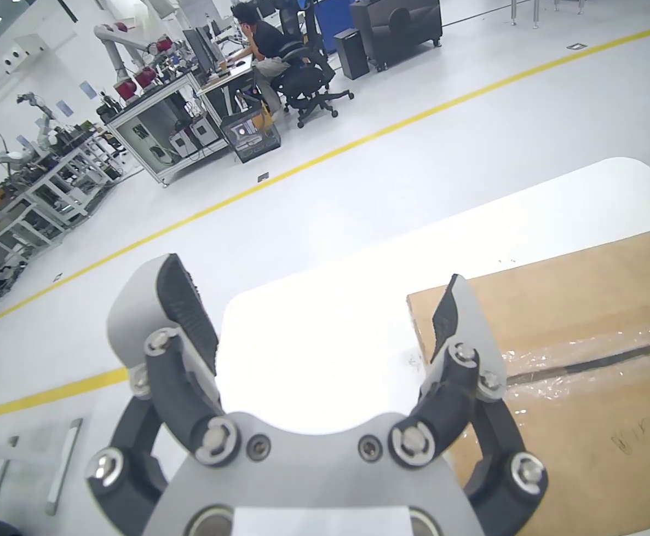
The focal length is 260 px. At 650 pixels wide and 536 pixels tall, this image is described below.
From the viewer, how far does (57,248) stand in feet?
10.995

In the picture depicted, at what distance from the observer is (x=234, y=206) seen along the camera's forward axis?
7.267 feet

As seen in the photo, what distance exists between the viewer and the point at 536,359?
238mm

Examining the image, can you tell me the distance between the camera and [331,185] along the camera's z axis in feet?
6.178

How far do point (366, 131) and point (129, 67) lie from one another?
3.546 meters

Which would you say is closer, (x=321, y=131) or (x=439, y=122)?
(x=439, y=122)

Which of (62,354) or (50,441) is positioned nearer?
(50,441)

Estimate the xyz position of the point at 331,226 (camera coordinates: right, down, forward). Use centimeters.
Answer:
(4.1, -25.9, 162.9)

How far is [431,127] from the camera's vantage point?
6.210 ft

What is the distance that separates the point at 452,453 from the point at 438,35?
3868 millimetres

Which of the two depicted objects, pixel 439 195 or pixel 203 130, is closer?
pixel 439 195

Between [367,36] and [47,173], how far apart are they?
4.507 meters

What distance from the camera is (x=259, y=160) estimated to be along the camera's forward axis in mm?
2601

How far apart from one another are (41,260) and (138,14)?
4220 mm

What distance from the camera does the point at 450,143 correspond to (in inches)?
67.34

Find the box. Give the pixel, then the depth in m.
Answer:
[579,367], 0.222 m

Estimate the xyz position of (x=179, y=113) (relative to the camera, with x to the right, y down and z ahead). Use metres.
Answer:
(-1.696, -1.805, 2.877)

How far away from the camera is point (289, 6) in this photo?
242.6cm
